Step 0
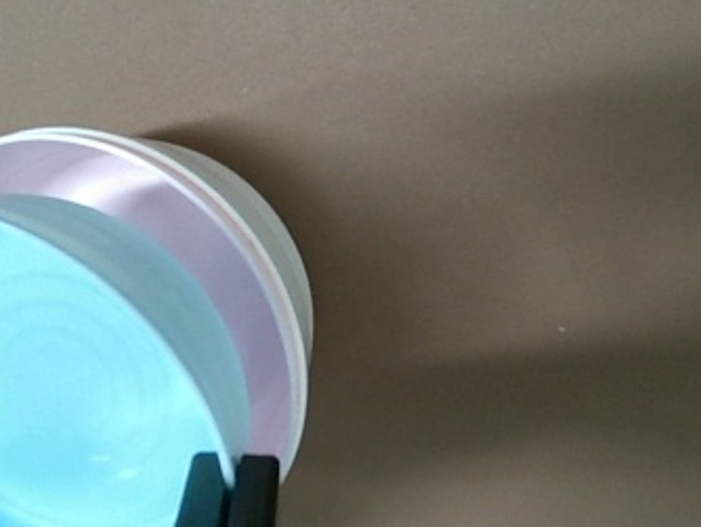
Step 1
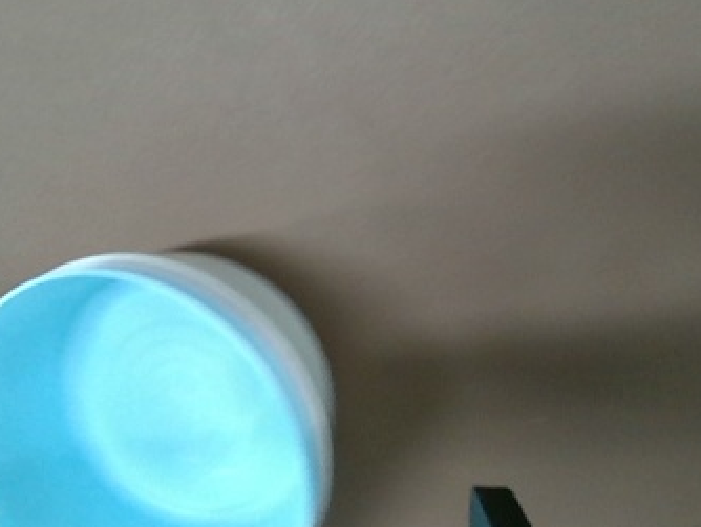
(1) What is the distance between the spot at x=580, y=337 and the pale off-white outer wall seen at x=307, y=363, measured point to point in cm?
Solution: 8.5
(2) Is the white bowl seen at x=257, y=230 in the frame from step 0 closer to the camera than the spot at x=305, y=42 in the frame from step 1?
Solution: yep
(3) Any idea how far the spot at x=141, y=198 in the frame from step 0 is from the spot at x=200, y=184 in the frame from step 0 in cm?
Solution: 1.9
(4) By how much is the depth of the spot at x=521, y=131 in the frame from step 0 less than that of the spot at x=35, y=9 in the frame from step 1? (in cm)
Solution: 6.2
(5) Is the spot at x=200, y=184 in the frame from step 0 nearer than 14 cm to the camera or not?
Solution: nope
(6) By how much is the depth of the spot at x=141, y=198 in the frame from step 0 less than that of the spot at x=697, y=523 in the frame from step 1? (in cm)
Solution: 4.6
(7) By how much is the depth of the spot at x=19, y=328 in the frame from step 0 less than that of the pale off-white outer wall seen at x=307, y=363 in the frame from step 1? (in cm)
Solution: 6.6
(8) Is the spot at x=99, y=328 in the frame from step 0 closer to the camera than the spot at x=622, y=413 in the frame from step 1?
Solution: yep
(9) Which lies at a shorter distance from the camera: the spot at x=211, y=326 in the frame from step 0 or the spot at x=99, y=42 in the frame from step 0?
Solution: spot at x=211, y=326 in the frame from step 0
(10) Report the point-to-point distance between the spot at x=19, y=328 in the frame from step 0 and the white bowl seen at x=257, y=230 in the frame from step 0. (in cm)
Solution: 6.4
